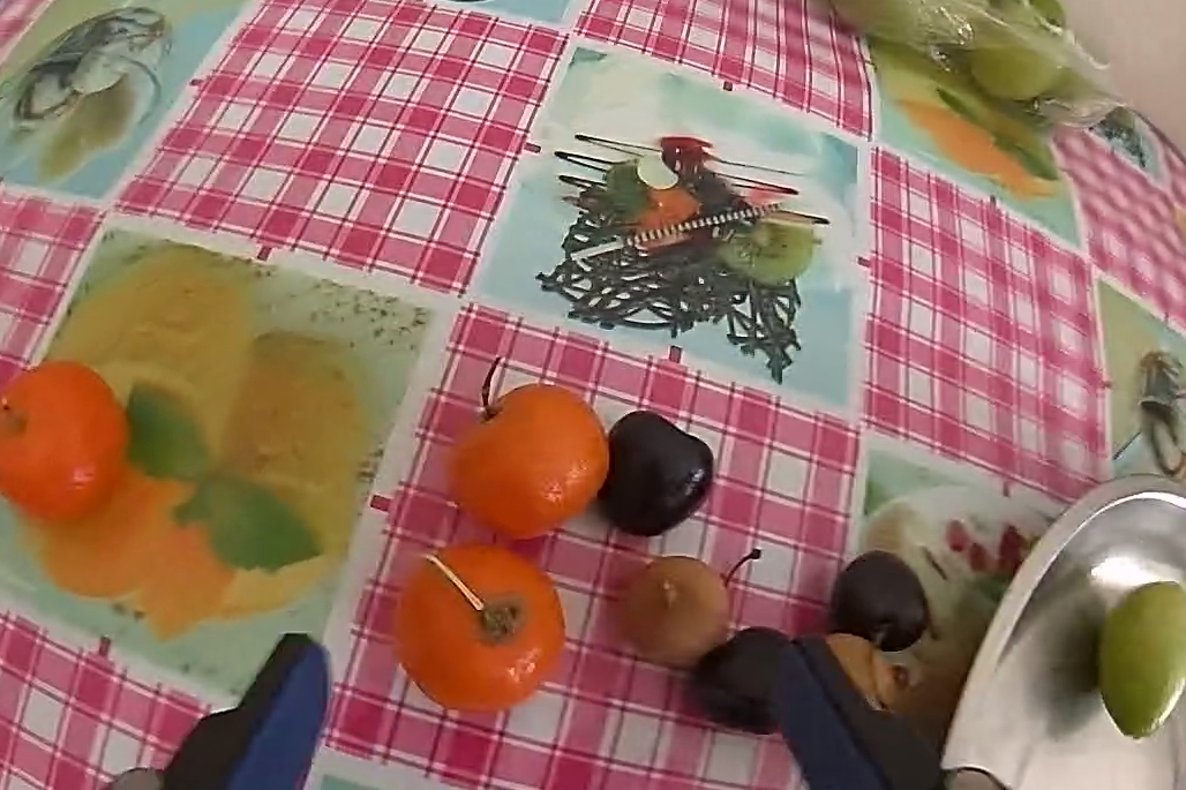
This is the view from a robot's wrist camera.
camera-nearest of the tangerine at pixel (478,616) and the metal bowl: the tangerine
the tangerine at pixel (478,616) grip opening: 0.04 m
